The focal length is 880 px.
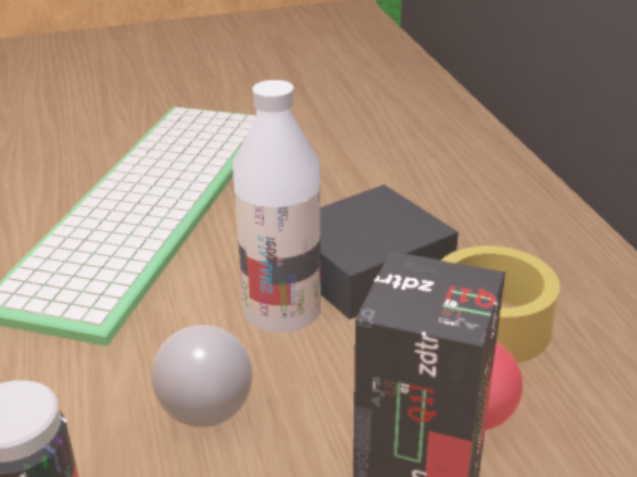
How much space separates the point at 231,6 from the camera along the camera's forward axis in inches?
56.41

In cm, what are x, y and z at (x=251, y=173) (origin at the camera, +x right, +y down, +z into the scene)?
(-5.1, -4.9, 66.8)

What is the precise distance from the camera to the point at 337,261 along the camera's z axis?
74.6cm

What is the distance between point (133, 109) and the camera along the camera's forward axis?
1.126m

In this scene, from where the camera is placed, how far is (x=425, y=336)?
1.489 ft

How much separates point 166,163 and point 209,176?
6.0 cm

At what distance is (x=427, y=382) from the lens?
47.0 centimetres

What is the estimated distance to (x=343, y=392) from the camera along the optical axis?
67.9 centimetres

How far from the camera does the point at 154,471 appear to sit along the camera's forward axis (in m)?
0.613

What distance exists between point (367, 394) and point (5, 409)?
21.4 centimetres

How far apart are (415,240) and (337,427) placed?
0.197m

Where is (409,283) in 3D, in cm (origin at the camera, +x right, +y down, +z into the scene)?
(5.0, 2.5, 49.0)

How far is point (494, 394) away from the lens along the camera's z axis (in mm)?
606

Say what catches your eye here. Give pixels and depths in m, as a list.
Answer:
- keyboard (121, 231): 0.846 m
- jar (23, 470): 0.501 m
- ball (202, 376): 0.605 m
